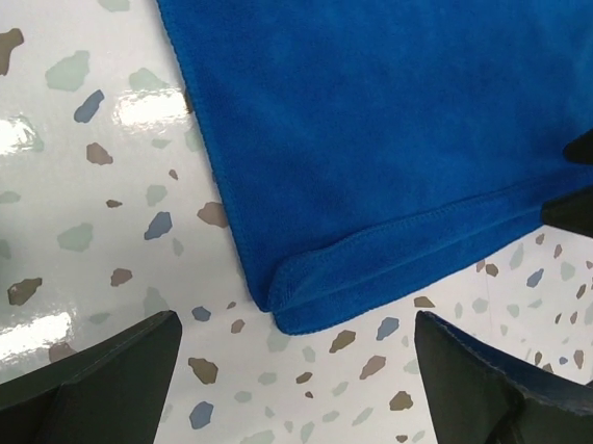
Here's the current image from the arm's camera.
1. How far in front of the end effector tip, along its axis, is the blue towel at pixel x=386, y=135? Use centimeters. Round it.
~12 cm
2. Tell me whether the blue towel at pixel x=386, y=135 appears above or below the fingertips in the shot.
Above
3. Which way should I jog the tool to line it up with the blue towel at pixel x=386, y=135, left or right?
Right
